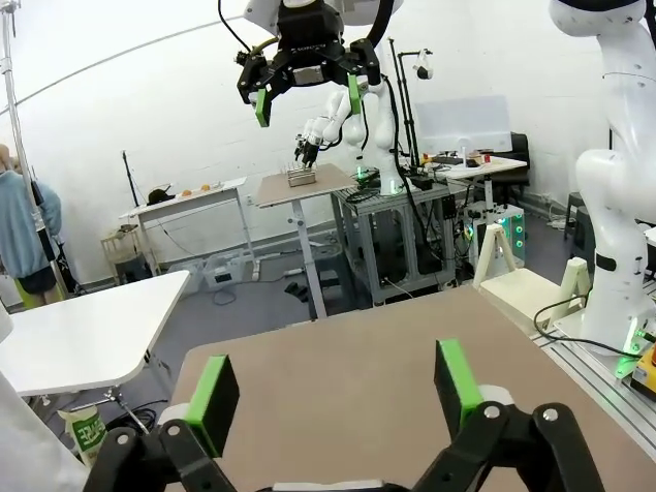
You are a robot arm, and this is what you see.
From where the picture was taken, the point at [81, 26] is about 3.16 meters away.
Between the point at [420, 212] and the point at [93, 399], the one lying at greater depth is the point at [420, 212].
Depth-wise, of the point at [424, 206] and the point at [518, 117], the nearer is the point at [424, 206].
